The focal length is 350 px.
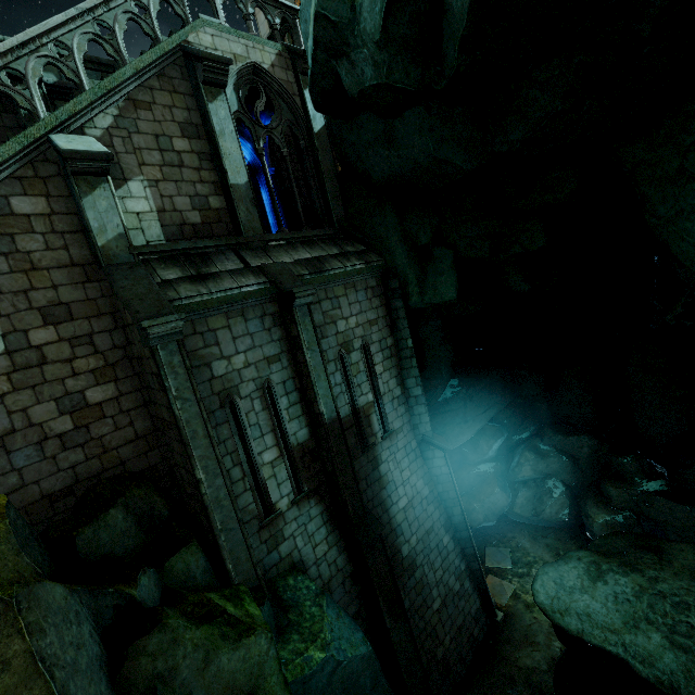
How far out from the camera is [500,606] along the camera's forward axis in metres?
13.6

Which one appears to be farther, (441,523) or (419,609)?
(441,523)

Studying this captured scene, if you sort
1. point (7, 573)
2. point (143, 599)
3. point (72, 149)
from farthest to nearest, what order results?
point (72, 149)
point (143, 599)
point (7, 573)

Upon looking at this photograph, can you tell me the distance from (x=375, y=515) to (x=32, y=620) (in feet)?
27.5

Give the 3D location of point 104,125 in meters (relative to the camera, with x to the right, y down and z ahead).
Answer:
(-4.99, -4.57, 7.14)

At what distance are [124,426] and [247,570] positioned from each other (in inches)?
153

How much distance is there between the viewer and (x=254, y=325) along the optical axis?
26.6 feet

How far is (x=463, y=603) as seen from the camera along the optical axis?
12.2 meters

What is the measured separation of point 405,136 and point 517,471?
1623cm

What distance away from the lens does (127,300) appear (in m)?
6.30

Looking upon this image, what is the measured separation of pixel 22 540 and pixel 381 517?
832cm

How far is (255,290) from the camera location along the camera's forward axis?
7.93 metres

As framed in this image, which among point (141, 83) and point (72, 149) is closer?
point (72, 149)

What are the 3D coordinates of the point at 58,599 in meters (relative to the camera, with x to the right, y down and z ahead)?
(-3.00, 2.62, 3.60)

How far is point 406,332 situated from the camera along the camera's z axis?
11.4m

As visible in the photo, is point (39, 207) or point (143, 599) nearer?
point (143, 599)

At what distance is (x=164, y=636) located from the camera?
14.3 feet

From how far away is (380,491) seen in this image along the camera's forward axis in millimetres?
10570

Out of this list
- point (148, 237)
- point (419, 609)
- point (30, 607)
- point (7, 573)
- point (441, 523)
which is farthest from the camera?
point (441, 523)

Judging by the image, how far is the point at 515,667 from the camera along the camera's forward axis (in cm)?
1151

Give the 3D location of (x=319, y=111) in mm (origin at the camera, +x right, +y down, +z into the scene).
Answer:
(-725, -6181, 9094)

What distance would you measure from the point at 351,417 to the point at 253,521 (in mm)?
3642

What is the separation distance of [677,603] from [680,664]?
43.9 inches
